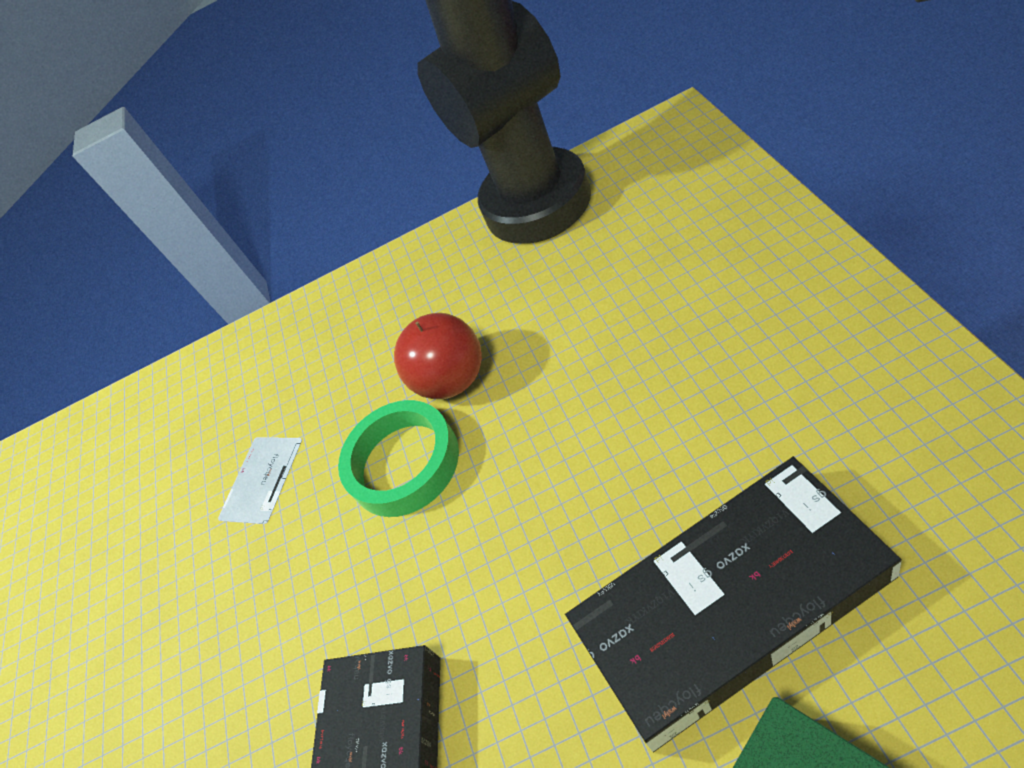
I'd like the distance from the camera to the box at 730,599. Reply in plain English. It's 46.8 cm away.
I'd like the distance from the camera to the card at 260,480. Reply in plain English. It's 68.8 cm away.
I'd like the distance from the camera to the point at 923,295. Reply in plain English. It's 58.5 cm away.
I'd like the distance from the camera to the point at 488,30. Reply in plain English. It's 60.2 cm away.
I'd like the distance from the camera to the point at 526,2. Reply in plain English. It's 305.1 cm away.
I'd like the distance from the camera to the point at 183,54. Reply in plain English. It's 386.8 cm away.
